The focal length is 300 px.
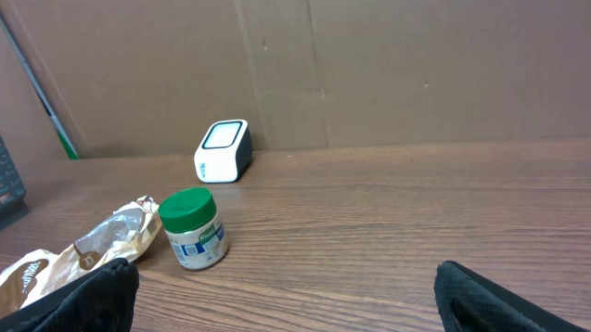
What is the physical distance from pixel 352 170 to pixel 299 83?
0.687 ft

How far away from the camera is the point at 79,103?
0.846 meters

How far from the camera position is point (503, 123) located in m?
0.527

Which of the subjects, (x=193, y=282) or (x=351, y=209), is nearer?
(x=193, y=282)

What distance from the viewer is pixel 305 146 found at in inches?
26.38

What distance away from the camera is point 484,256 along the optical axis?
1.040 feet

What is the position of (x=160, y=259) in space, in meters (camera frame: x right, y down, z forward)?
(-0.185, 0.127, 0.407)

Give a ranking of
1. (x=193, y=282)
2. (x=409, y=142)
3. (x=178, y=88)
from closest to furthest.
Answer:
(x=193, y=282) → (x=409, y=142) → (x=178, y=88)

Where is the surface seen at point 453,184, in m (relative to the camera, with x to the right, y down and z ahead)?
(0.232, 0.027, 0.443)

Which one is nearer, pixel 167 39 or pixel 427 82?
pixel 427 82

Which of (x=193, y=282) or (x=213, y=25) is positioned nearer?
(x=193, y=282)

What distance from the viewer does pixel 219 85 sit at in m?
0.668

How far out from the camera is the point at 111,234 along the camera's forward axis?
381mm

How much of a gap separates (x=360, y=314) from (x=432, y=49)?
0.440 metres

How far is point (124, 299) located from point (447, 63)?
56.6cm

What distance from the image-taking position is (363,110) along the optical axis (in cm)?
59.3

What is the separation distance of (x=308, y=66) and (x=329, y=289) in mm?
423

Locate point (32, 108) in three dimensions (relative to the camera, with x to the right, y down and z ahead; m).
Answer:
(-0.802, -0.174, 0.899)

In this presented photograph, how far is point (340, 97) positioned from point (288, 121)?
12.8 cm

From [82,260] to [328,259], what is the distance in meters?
0.291

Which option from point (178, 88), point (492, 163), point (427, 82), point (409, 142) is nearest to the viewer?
point (492, 163)

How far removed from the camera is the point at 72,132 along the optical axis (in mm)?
916

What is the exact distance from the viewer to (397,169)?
0.512 metres
